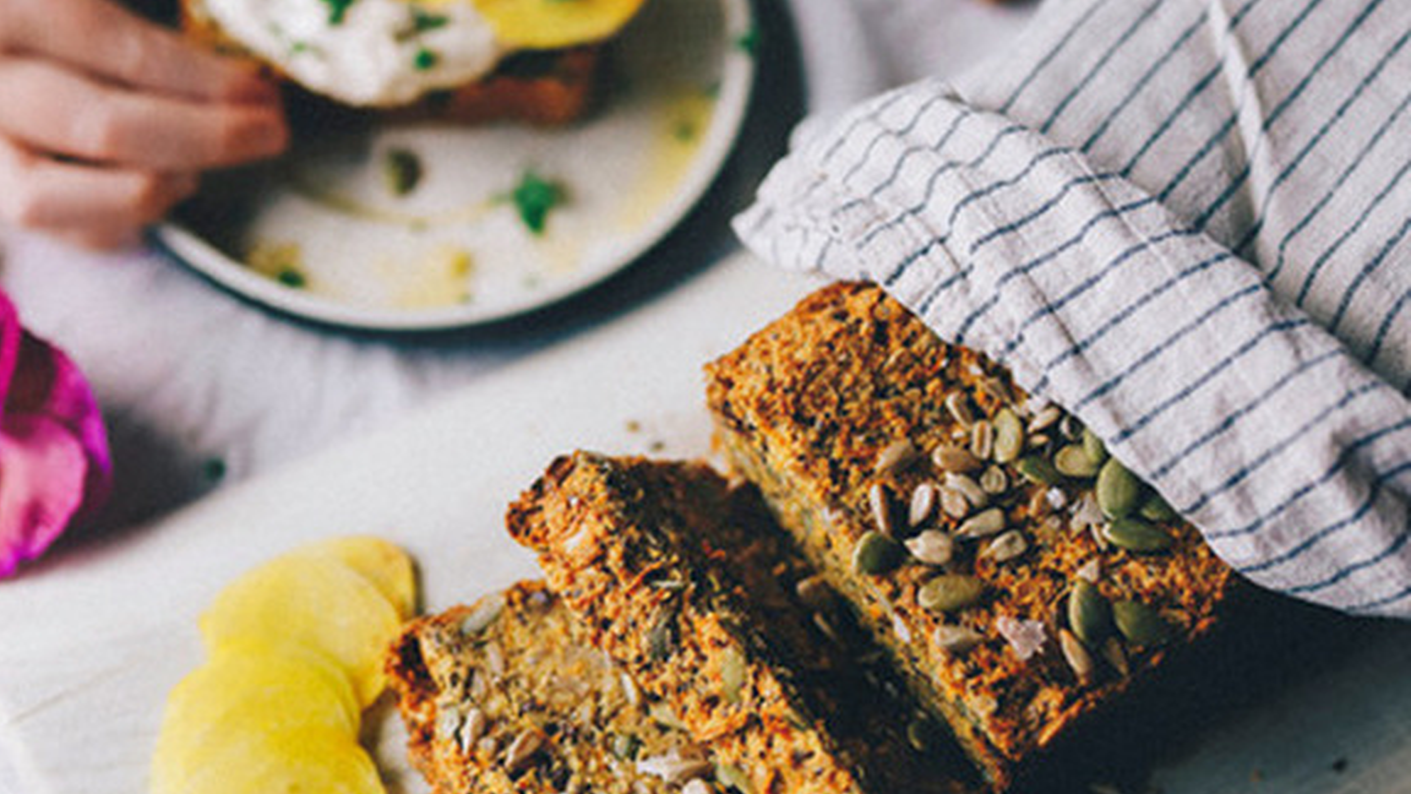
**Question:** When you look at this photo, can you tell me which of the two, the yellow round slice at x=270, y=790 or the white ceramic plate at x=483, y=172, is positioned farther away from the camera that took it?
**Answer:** the white ceramic plate

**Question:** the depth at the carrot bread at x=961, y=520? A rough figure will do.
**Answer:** 50cm

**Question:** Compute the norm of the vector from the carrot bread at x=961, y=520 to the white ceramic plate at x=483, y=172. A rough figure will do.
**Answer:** 19cm

